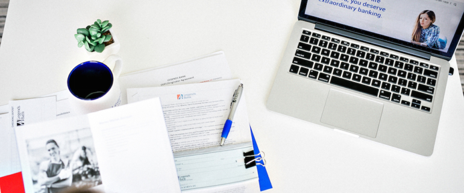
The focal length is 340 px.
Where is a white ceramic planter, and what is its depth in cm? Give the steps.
Pixel: (106, 50)
Endpoints: (88, 60), (119, 40)
Apparent size = √((119 − 88)² + (60 − 40)²) = 37 px
Physical size ≈ 7.1 cm
Distance from the camera = focal length × physical size ÷ apparent size = 340 × 7.1 ÷ 37 = 65.2 cm
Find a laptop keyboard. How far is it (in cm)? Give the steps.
Pixel: (366, 70)
Endpoints: (296, 51), (434, 91)
Apparent size = √((434 − 296)² + (91 − 51)²) = 144 px
Physical size ≈ 28.0 cm
Distance from the camera = focal length × physical size ÷ apparent size = 340 × 28.0 ÷ 144 = 66.1 cm
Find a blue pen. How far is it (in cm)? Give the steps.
Pixel: (231, 113)
Endpoints: (220, 145), (241, 84)
Apparent size = √((241 − 220)² + (145 − 84)²) = 65 px
Physical size ≈ 11.9 cm
Distance from the camera = focal length × physical size ÷ apparent size = 340 × 11.9 ÷ 65 = 62.2 cm
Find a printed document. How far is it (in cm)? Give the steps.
Pixel: (198, 113)
Endpoints: (128, 97), (249, 125)
Apparent size = √((249 − 128)² + (125 − 97)²) = 124 px
Physical size ≈ 22.9 cm
Distance from the camera = focal length × physical size ÷ apparent size = 340 × 22.9 ÷ 124 = 62.8 cm
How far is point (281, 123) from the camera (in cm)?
65.2
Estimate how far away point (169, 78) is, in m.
0.672
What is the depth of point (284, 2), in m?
0.755
